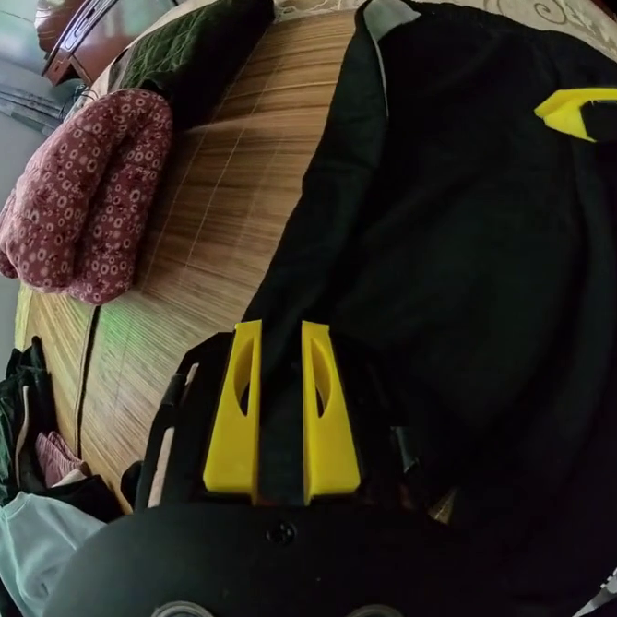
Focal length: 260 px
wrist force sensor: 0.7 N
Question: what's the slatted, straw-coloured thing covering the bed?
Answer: It's a bamboo mat.

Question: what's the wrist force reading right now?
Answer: 0.7 N

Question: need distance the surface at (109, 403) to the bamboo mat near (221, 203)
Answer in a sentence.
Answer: It's about 333 millimetres.

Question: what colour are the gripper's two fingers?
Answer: The gripper fingers are yellow.

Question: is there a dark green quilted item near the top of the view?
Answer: Yes, there is.

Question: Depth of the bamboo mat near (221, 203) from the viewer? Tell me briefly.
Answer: Somewhere near 263 millimetres.

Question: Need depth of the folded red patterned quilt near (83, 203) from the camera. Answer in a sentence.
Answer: The folded red patterned quilt near (83, 203) sits about 206 millimetres away.

